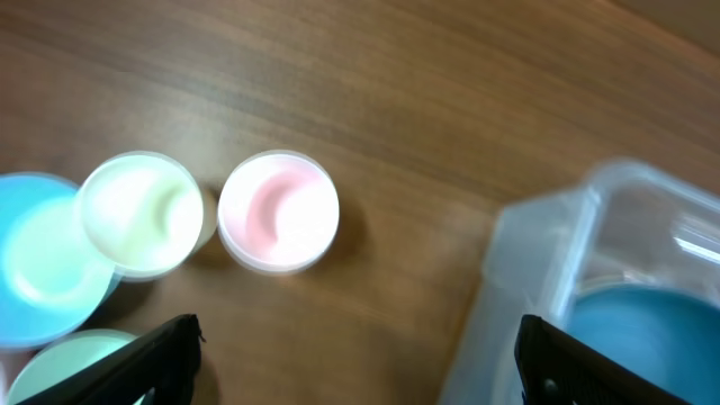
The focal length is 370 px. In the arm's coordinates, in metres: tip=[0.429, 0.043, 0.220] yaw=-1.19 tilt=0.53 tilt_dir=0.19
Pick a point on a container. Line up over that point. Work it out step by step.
Container: pixel (623, 231)
Going straight down, the gripper lands at: (330, 257)
Error right in the image: about 0.289 m
Error up in the image: about 0.024 m
Image right, in the arm's axes = (cos(yaw), sin(yaw)) = (cos(-1.19), sin(-1.19)) = (0.372, -0.928)
Image up, in the arm's axes = (-sin(yaw), cos(yaw)) = (0.928, 0.372)
Move = error right * image right + error up * image up = 0.289 * (0.372, -0.928) + 0.024 * (0.928, 0.372) = (0.130, -0.259) m
Target = tip + move = (0.429, 0.043) + (0.130, -0.259) = (0.559, -0.216) m
Distance to move = sqrt(0.130^2 + (-0.259)^2) = 0.290 m
Lined up already (within 0.02 m)? 0.290 >= 0.02, so no
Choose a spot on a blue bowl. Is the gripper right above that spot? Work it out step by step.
Blue bowl: pixel (650, 326)
Going straight down, the gripper lands at: (330, 257)
Error right in the image: about 0.265 m
Error up in the image: about -0.054 m
Image right, in the arm's axes = (cos(yaw), sin(yaw)) = (cos(-1.19), sin(-1.19)) = (0.372, -0.928)
Image up, in the arm's axes = (-sin(yaw), cos(yaw)) = (0.928, 0.372)
Move = error right * image right + error up * image up = 0.265 * (0.372, -0.928) + (-0.054) * (0.928, 0.372) = (0.048, -0.266) m
Target = tip + move = (0.429, 0.043) + (0.048, -0.266) = (0.477, -0.223) m
Distance to move = sqrt(0.048^2 + (-0.266)^2) = 0.270 m
Lined up (within 0.02 m)? 0.270 >= 0.02, so no
